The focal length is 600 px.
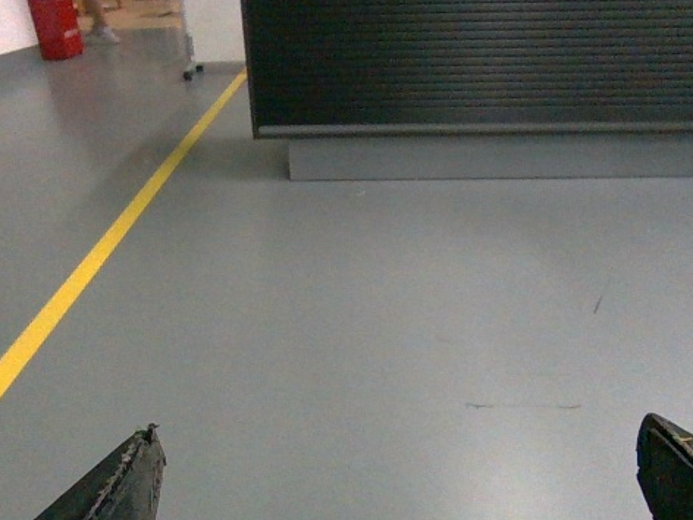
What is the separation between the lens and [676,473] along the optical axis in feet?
0.281

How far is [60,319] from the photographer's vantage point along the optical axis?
1219mm

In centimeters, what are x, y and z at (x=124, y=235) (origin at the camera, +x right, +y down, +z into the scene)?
(-59.3, -6.4, 157.7)

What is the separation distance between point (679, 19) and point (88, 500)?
1.869m

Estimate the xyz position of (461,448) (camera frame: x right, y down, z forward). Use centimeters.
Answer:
(17.6, 28.8, 88.0)

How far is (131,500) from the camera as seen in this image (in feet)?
0.276

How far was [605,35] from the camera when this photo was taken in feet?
5.239

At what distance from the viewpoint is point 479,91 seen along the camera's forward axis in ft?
5.434

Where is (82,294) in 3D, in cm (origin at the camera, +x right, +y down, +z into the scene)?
(-58.8, 7.7, 130.8)

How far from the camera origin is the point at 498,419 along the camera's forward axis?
3.068ft

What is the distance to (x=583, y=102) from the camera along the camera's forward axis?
166.6 centimetres

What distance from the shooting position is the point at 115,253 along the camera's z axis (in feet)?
4.880

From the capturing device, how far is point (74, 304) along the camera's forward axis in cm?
127.0
